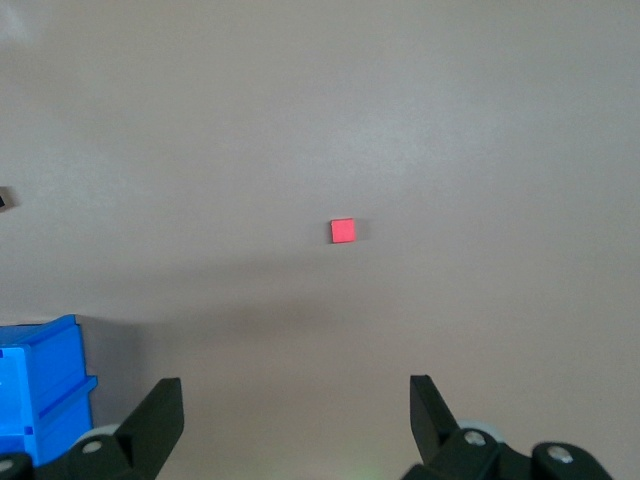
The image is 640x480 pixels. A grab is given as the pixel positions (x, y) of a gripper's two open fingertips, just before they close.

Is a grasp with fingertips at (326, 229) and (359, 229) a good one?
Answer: Yes

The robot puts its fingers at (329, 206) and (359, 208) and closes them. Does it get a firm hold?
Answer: No

